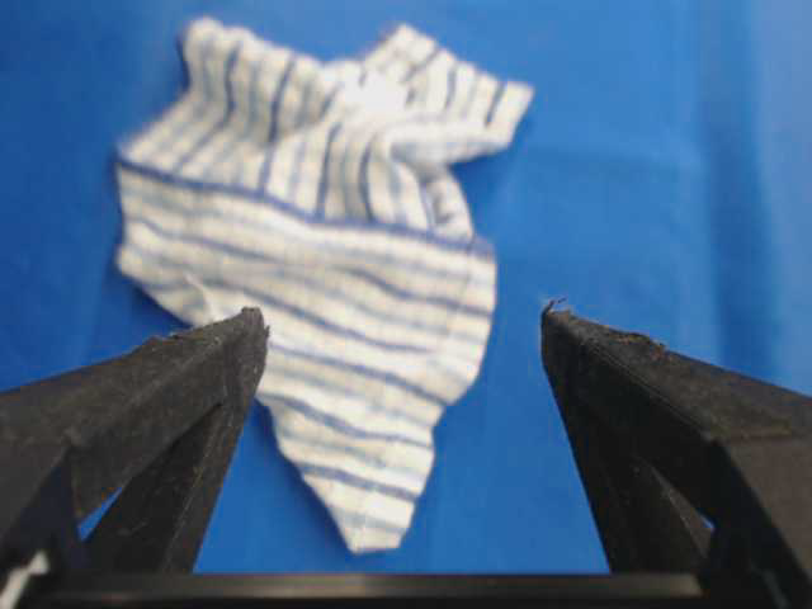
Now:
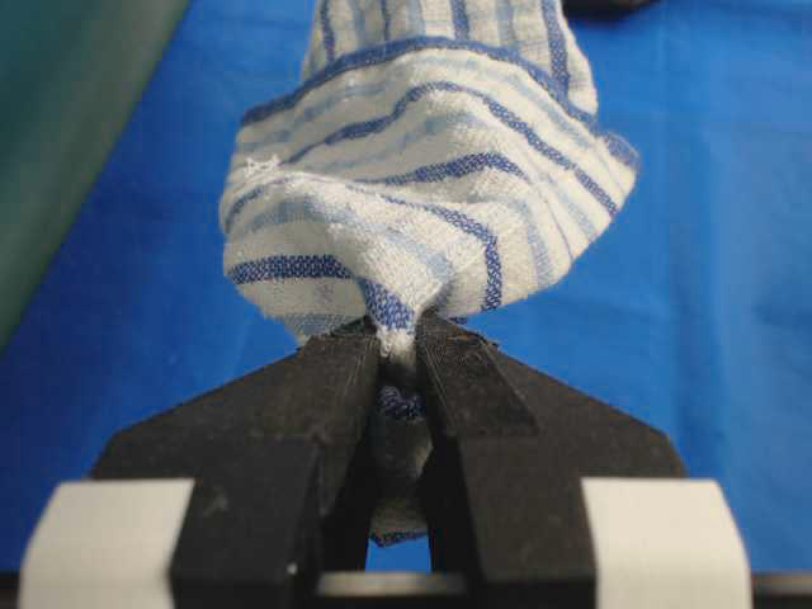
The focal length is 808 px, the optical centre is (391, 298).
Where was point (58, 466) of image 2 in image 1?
out of view
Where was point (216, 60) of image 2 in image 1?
out of view
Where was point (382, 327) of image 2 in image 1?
moved
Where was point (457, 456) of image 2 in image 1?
on the gripper
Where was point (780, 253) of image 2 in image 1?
out of view
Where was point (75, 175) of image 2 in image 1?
out of view
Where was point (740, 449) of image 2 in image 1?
[805, 337]
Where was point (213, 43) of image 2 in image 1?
out of view
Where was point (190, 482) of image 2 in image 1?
on the gripper
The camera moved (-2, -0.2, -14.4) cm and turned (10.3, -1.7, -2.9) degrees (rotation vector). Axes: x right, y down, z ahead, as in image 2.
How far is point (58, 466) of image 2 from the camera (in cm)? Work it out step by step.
Same point in image 1: out of view, so can't triangulate
Depth by eye: about 47.8 cm
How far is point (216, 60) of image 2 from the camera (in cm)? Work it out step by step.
Same point in image 1: out of view, so can't triangulate
Depth by eye: about 71.5 cm
